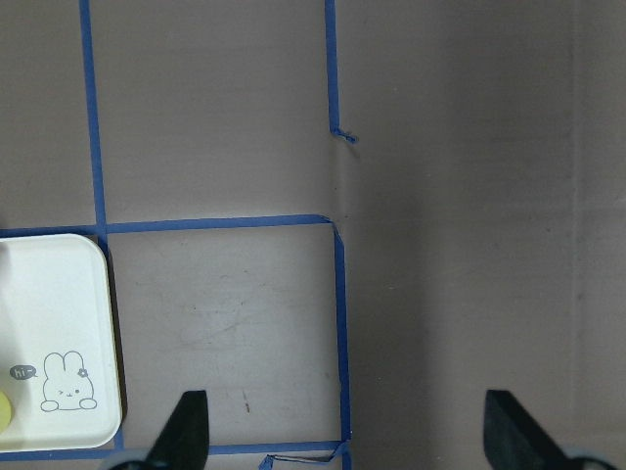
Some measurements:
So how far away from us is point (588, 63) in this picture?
44.4 cm
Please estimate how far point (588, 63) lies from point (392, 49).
19.3 cm
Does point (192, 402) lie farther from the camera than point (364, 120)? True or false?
false
